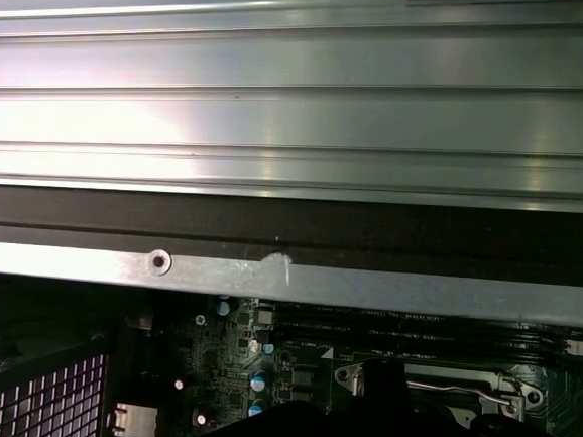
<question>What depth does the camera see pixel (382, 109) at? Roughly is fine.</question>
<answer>It's 24 cm away.</answer>
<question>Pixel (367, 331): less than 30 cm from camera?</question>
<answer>Yes</answer>
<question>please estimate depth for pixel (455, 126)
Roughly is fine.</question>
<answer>Roughly 23 cm from the viewpoint.</answer>
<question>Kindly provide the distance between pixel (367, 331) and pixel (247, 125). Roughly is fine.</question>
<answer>Close to 14 cm.</answer>
